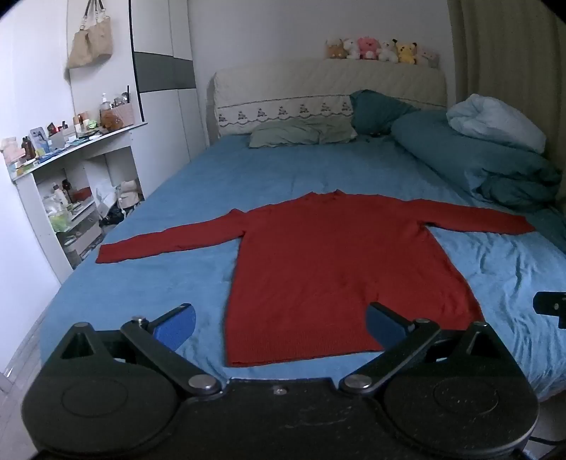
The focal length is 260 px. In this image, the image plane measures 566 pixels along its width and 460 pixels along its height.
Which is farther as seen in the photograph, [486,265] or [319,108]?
[319,108]

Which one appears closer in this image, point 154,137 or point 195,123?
point 154,137

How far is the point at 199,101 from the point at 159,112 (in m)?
0.73

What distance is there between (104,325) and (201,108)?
6.641 ft

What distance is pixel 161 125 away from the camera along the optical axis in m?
1.33

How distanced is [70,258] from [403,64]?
2.51 metres

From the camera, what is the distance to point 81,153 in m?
1.04

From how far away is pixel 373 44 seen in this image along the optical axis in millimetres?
1507

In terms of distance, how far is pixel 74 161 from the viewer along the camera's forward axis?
1.06m

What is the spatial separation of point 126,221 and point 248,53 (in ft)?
5.63

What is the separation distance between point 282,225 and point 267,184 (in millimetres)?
325

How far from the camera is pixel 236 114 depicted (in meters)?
1.82

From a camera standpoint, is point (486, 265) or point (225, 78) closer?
point (486, 265)

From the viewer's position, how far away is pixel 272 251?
575 millimetres

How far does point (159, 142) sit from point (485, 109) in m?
1.60

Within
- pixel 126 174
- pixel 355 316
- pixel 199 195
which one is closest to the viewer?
pixel 355 316

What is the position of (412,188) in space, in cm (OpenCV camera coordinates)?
(44.7, -18.8, 80.9)

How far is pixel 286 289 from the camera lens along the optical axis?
18.38 inches

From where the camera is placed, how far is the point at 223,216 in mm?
746

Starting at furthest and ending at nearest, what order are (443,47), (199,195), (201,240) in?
(443,47) > (199,195) > (201,240)

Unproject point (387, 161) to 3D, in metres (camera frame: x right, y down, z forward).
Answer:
(0.478, -0.371, 1.087)

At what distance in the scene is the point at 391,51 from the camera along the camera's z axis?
1.50 metres

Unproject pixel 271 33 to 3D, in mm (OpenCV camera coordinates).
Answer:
(-84, -1648, 1582)
